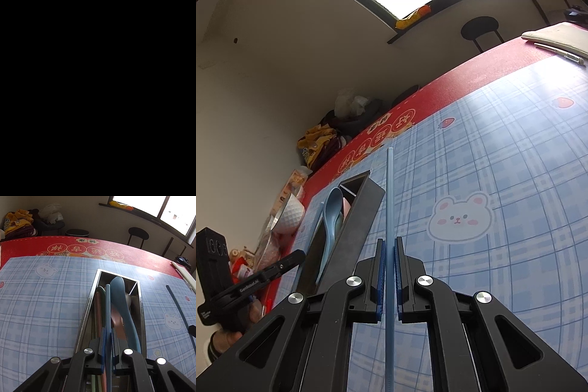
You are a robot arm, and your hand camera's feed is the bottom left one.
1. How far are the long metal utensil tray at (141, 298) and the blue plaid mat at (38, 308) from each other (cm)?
roughly 20 cm
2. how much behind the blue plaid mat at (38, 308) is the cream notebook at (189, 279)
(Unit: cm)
26 cm.
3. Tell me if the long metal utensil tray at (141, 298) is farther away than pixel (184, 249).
No
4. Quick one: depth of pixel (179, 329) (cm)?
It's 21 cm away.
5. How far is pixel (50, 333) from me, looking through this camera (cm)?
The camera is 15 cm from pixel (50, 333).
